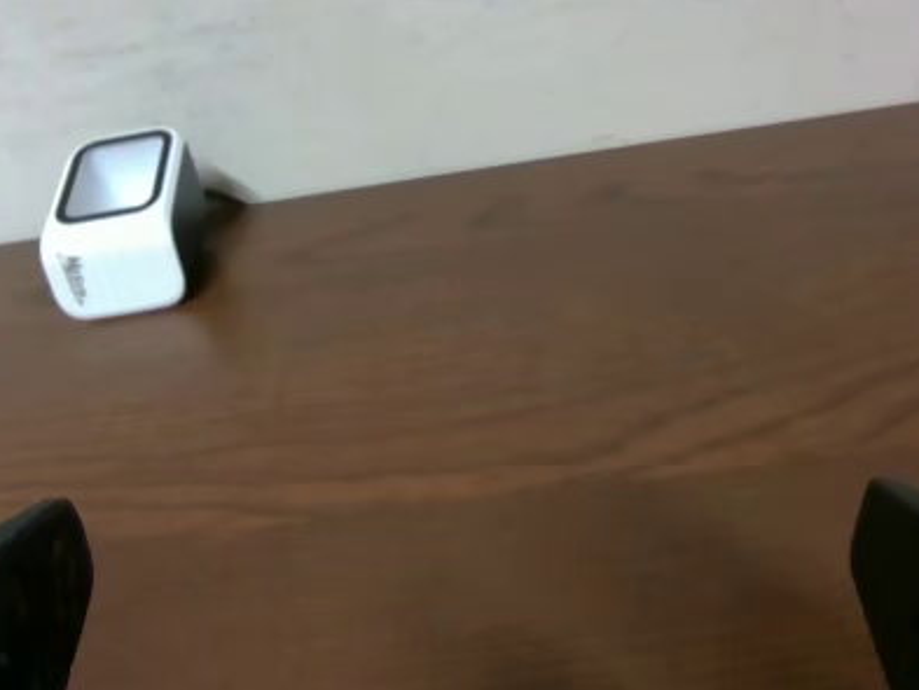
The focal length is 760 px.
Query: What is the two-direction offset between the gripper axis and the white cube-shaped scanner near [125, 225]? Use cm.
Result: 20.7 centimeters left / 9.1 centimeters down
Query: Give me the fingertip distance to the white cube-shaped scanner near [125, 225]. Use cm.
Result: 43.3 centimeters
